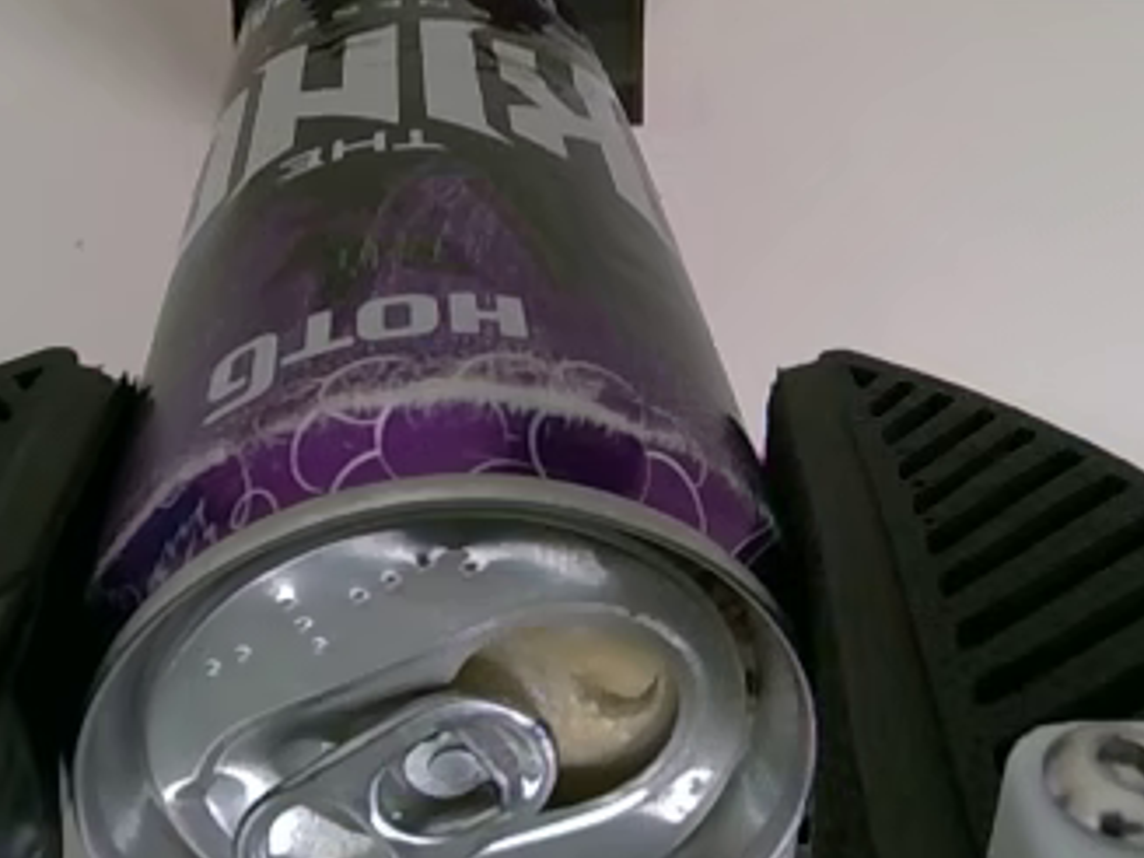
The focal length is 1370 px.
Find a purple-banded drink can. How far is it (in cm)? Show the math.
Position in the image: (449, 730)
Edge pixels: (142, 430), (761, 504)
Span in the image = √((761 − 142)² + (504 − 430)²) = 623 px
Real span ≈ 4.7 cm
Distance from the camera = focal length × real span / span in the image = 1370 × 4.7 / 623 = 10.3 cm
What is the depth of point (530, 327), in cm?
10.5
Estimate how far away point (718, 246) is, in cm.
25.9
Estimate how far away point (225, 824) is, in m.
0.100
